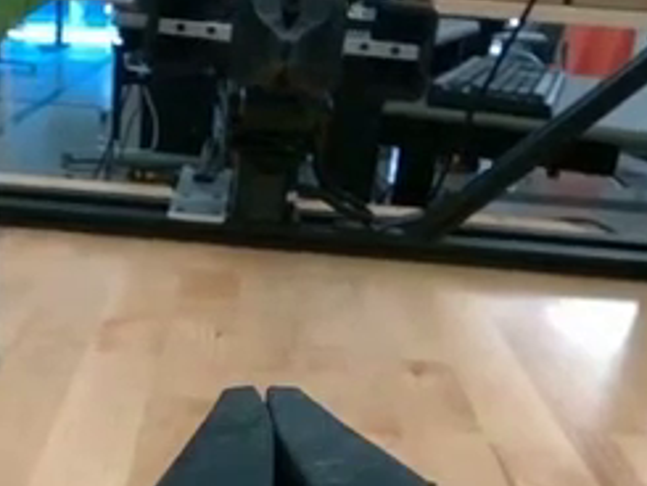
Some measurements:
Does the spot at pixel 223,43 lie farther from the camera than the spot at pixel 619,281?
No
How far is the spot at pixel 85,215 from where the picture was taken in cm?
About 74.7 centimetres from the camera.
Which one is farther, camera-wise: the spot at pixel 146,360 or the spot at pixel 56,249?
The spot at pixel 56,249, by depth.
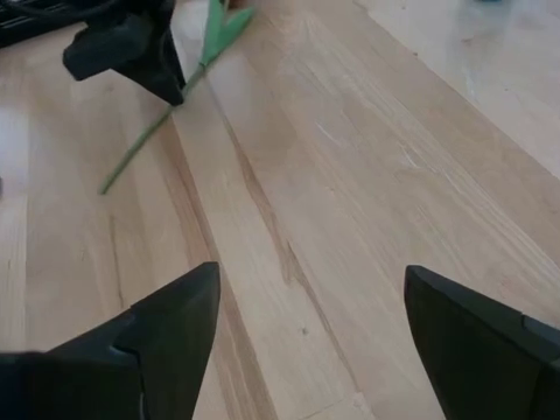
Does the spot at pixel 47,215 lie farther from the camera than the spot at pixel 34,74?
No
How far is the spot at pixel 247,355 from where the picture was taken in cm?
About 22.1 centimetres from the camera.
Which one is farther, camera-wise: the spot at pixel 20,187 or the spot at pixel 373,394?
The spot at pixel 20,187, by depth.
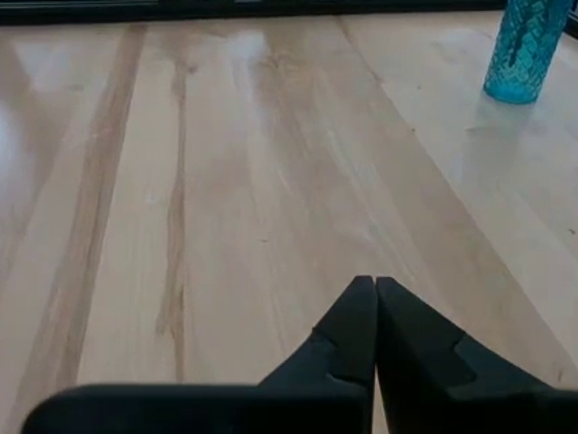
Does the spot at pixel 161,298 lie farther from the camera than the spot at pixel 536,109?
No
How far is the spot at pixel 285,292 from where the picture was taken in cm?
About 24.5 centimetres from the camera.
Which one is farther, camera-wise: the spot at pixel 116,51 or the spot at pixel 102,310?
The spot at pixel 116,51, by depth.
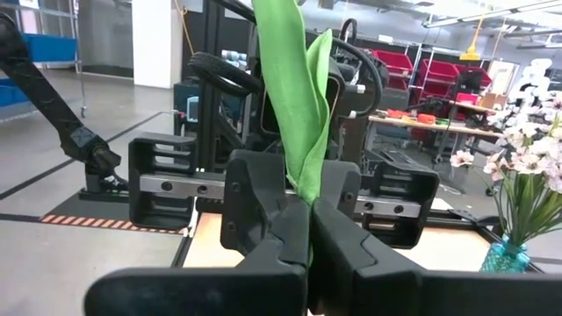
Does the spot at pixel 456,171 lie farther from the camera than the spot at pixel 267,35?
Yes
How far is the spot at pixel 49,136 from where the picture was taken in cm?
About 317.8 centimetres from the camera.
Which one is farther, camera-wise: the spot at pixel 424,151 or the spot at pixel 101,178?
The spot at pixel 424,151, by depth.
